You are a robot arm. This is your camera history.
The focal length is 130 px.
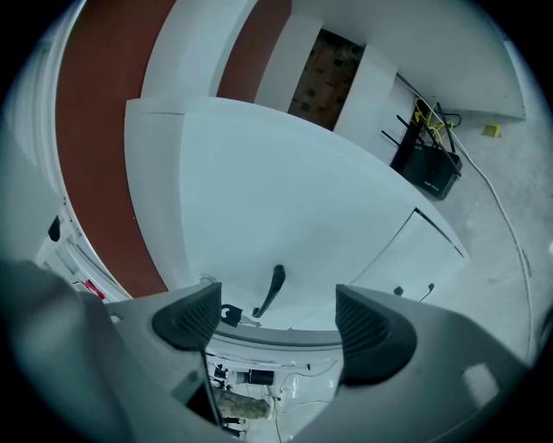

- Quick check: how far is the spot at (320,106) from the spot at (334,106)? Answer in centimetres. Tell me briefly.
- Roughly 6.5 cm.
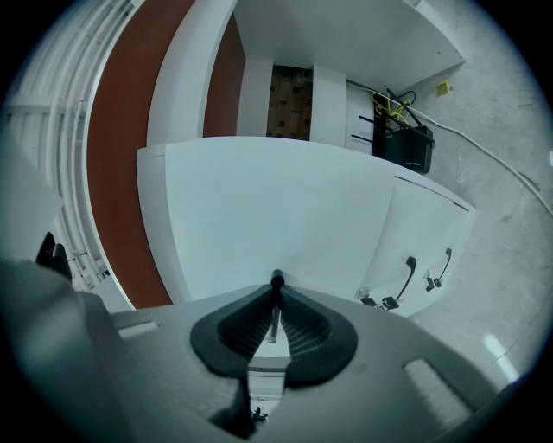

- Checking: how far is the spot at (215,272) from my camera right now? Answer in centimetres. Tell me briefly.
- Estimated at 11.2 cm.
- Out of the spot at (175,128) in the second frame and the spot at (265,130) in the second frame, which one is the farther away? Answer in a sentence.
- It's the spot at (265,130) in the second frame.
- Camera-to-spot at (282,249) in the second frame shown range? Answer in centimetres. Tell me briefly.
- Estimated at 10.7 cm.
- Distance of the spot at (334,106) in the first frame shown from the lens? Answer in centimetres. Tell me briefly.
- 43.1 cm, roughly.
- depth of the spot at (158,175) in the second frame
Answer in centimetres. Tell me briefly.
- Roughly 10.7 cm.
